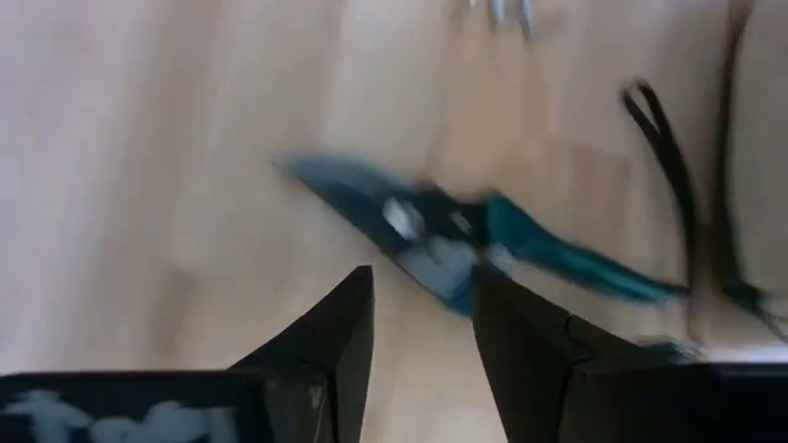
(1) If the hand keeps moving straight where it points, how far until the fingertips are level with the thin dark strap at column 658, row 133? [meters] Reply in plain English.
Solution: Measured along the approach axis, the fingertips are short of the thin dark strap by 0.088 m.
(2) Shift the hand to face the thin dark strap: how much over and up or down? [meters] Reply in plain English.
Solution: The lateral and vertical move bringing the gripper in line with the thin dark strap is 0.111 m right and 0.028 m up.
